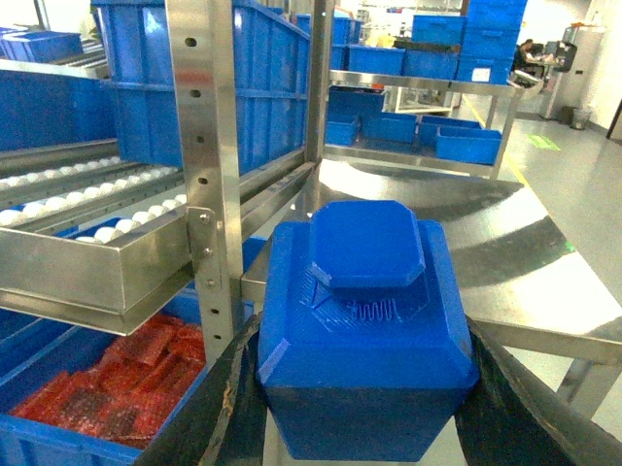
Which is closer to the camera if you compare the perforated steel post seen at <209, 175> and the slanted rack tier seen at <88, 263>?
slanted rack tier
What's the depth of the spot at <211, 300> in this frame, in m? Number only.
0.546
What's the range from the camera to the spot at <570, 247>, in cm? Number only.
71.2
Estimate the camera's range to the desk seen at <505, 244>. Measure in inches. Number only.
28.0
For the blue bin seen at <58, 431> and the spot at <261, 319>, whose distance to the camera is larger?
blue bin seen at <58, 431>
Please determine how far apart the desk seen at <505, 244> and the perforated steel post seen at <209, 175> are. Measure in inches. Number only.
21.2
